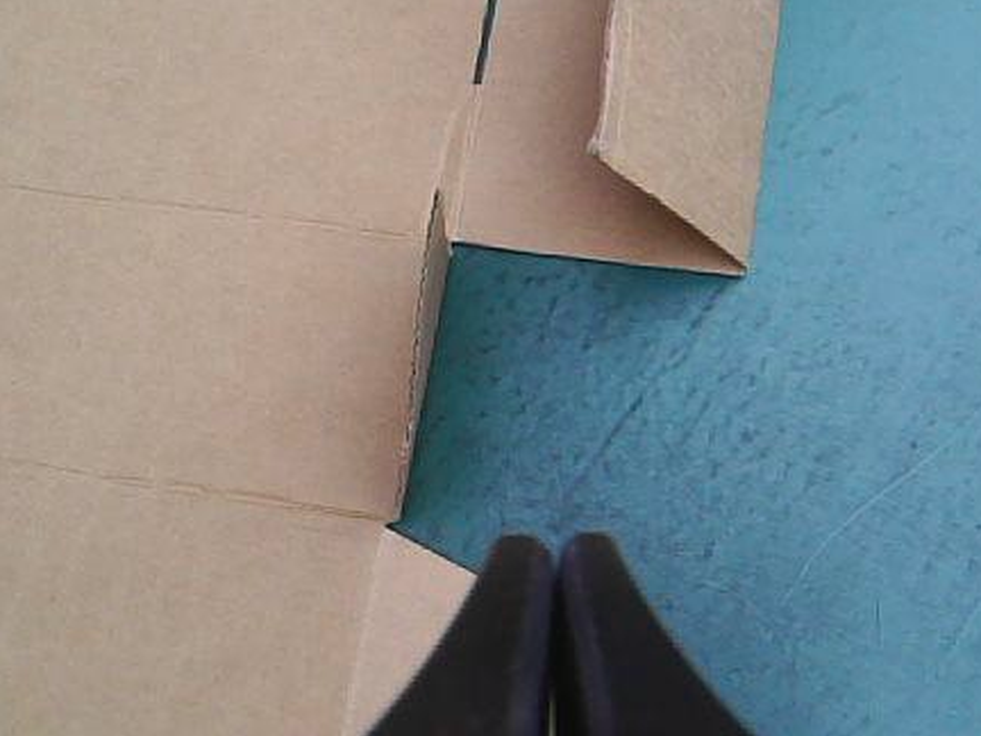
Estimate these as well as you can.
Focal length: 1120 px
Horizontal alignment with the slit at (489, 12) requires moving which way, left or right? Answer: left
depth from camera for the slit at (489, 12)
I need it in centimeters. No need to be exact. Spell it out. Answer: forty-two centimetres
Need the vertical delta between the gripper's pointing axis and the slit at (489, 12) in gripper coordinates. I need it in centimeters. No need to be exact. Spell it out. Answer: three centimetres up
